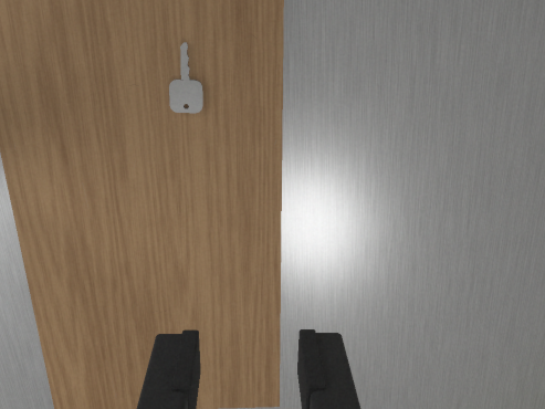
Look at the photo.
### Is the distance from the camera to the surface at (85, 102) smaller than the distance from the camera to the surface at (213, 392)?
yep

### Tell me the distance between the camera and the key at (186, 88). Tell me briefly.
Looks like 373 mm.

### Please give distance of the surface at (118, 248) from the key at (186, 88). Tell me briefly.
Looks like 153 mm.

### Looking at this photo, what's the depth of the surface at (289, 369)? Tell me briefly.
492 mm or so.

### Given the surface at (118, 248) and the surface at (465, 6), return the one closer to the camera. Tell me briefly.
The surface at (465, 6) is closest.

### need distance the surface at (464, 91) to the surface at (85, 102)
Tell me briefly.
They're about 296 mm apart.

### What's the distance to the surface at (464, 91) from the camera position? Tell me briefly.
Roughly 390 mm from the viewpoint.

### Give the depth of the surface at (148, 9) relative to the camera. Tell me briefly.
352 mm from the camera.

